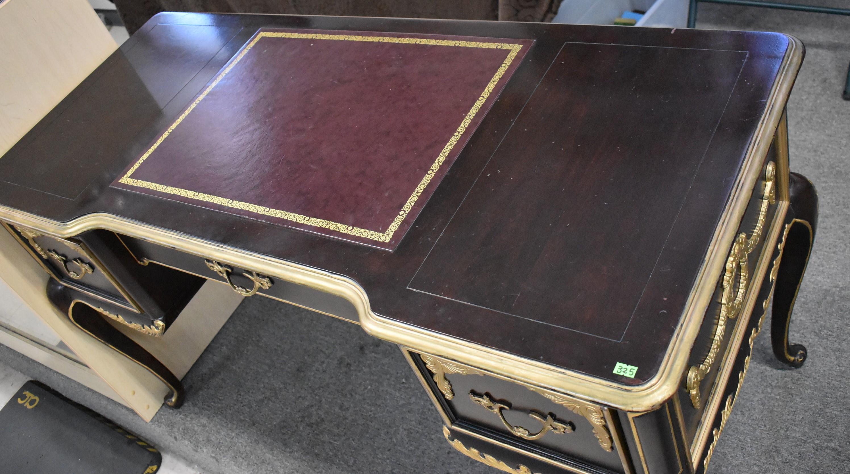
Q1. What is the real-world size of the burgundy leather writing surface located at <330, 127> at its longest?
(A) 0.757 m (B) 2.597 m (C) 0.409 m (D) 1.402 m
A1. A

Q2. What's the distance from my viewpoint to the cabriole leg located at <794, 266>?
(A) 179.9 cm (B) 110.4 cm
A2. A

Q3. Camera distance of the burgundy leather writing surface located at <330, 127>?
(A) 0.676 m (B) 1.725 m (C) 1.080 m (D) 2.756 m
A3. B

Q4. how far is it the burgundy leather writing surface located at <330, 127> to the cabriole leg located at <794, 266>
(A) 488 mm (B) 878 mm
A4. B

